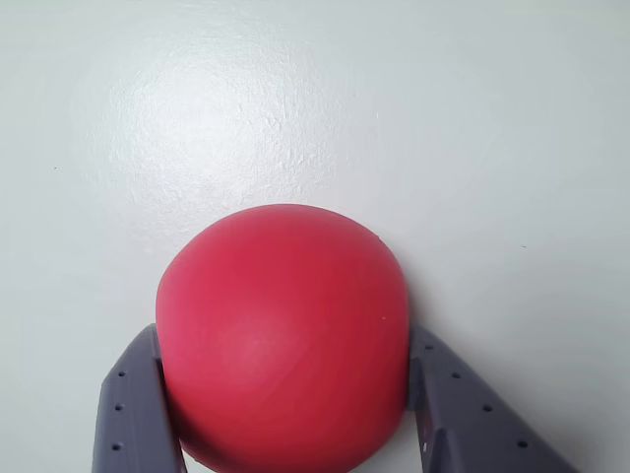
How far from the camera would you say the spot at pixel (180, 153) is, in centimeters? Maybe 14.8 cm.
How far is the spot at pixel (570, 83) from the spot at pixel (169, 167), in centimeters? The distance is about 12.5 cm.
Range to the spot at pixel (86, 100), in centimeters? The spot at pixel (86, 100) sits about 14.8 cm away.
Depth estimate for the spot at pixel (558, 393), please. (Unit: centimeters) 14.8 cm, roughly.
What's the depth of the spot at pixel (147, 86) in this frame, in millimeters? I'd estimate 149 mm.
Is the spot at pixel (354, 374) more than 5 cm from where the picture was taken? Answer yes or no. yes
